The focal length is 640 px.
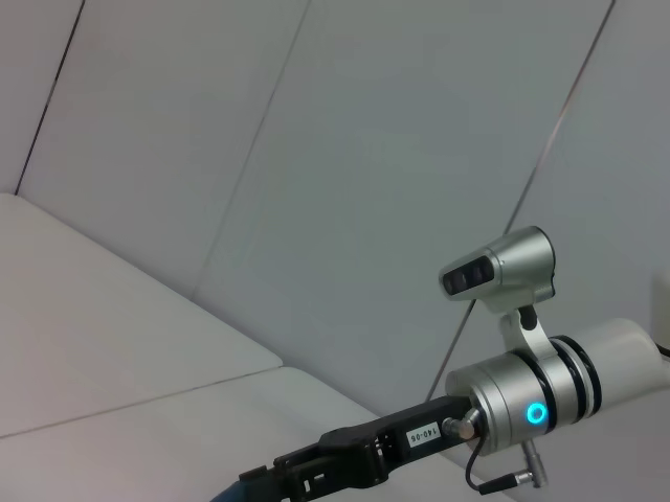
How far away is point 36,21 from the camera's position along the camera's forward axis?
100.5 centimetres

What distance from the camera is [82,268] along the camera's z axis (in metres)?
0.896

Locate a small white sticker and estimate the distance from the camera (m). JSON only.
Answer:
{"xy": [424, 431], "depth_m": 0.437}

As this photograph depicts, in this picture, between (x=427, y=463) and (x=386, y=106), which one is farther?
(x=386, y=106)

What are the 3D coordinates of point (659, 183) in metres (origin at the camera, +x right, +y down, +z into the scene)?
(0.362, -0.079, 0.706)

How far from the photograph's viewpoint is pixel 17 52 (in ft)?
3.285

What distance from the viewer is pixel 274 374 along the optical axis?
81.3 centimetres

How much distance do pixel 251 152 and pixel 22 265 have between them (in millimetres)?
341

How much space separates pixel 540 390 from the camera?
0.437m

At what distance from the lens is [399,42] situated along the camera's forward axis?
838 mm

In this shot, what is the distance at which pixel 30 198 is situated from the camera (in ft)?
3.616

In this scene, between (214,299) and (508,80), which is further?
(214,299)

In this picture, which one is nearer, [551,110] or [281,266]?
[551,110]

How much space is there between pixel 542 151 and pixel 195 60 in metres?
0.532

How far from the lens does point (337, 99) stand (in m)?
0.875

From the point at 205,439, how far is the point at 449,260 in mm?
379

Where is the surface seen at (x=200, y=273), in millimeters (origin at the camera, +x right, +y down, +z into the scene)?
(-194, 28, 968)

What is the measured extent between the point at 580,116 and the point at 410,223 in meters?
0.234
